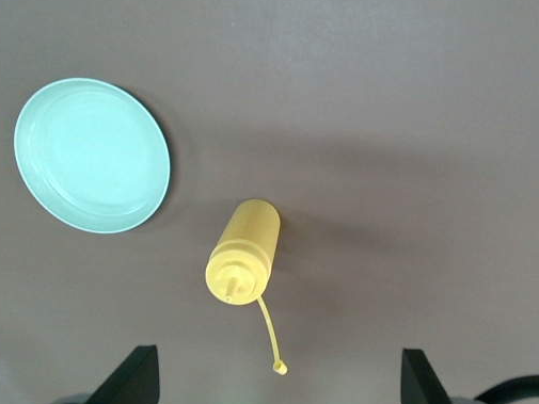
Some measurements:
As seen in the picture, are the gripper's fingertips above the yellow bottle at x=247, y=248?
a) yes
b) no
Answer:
b)
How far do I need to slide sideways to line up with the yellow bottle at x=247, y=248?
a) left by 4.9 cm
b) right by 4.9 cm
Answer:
a)
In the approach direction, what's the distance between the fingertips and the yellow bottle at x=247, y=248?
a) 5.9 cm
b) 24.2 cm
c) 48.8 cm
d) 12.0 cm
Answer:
b)
